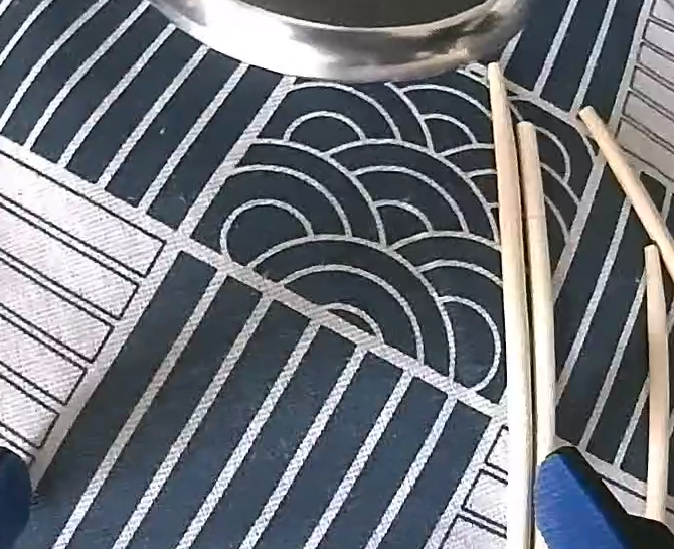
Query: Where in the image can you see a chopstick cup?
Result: No chopstick cup visible
